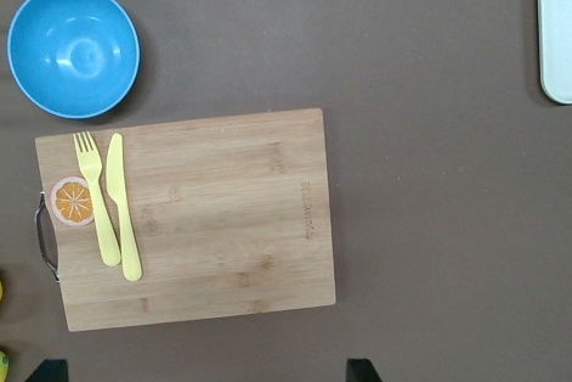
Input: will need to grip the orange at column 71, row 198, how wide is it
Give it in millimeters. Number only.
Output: 45
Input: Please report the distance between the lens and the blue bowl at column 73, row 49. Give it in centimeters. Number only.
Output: 51.8
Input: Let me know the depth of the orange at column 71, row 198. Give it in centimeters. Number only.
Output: 54.0
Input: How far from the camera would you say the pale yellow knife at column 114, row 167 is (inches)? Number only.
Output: 21.1
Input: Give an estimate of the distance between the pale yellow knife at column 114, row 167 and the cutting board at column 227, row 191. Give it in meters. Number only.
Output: 0.132
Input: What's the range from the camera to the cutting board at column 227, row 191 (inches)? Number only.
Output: 21.6
